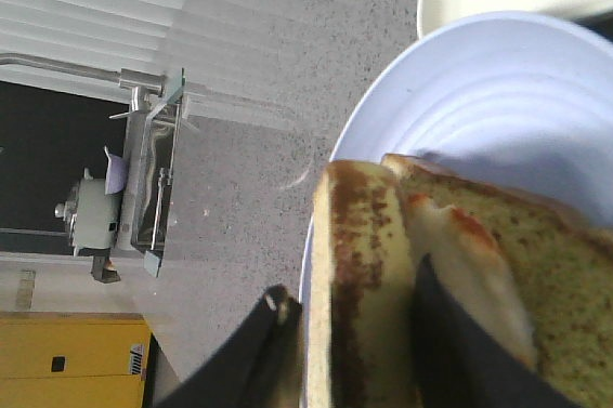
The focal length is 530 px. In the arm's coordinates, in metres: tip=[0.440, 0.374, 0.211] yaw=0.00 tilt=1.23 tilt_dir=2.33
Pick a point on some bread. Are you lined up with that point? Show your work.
Bread: pixel (583, 287)
Going straight down, the gripper lands at: (525, 332)
Gap right in the picture ≈ 0.010 m
Gap up in the picture ≈ 0.010 m
Picture right, in the arm's axes = (cos(yaw), sin(yaw)) = (cos(0.00), sin(0.00)) = (1.000, 0.000)
Picture up, in the arm's axes = (-sin(yaw), cos(yaw)) = (0.000, 1.000)
Move = gap right · picture right + gap up · picture up = 0.010 · (1.000, 0.000) + 0.010 · (0.000, 1.000) = (0.010, 0.010) m
Goal = tip + move = (0.440, 0.374) + (0.010, 0.010) = (0.450, 0.384) m
Length of the move = √(0.010² + 0.010²) = 0.014 m
Lined up (within 0.02 m)? 0.014 < 0.02, so yes
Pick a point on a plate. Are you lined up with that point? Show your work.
Plate: pixel (518, 99)
Going straight down, the gripper lands at: (525, 332)
Gap right in the picture ≈ -0.013 m
Gap up in the picture ≈ 0.081 m
Picture right, in the arm's axes = (cos(yaw), sin(yaw)) = (cos(0.00), sin(0.00)) = (1.000, 0.000)
Picture up, in the arm's axes = (-sin(yaw), cos(yaw)) = (0.000, 1.000)
Move = gap right · picture right + gap up · picture up = -0.013 · (1.000, 0.000) + 0.081 · (0.000, 1.000) = (-0.013, 0.081) m
Goal = tip + move = (0.440, 0.374) + (-0.013, 0.081) = (0.427, 0.455) m
Length of the move = √((-0.013)² + 0.081²) = 0.082 m
Lined up (within 0.02 m)? 0.082 ≥ 0.02, so no
